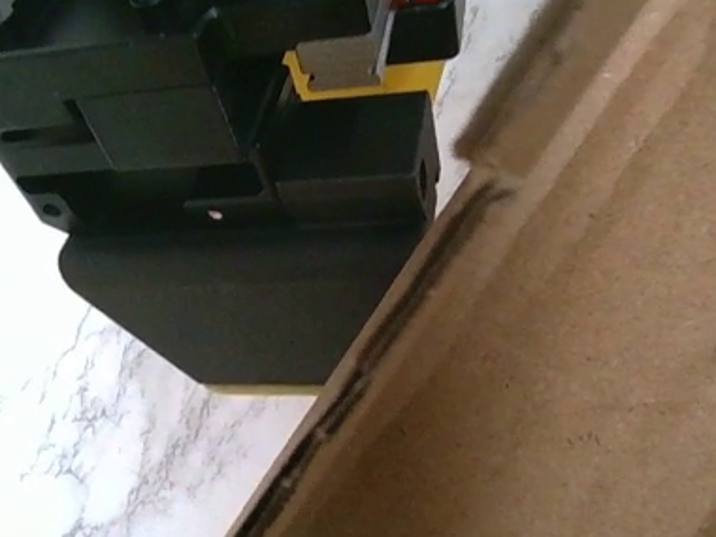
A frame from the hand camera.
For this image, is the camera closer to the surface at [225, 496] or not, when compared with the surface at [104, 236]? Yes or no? no
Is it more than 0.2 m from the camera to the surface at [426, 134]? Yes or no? no
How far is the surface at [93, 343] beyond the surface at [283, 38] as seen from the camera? 0.302 m
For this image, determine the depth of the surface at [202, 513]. 0.342 m
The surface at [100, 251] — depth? 0.117 m
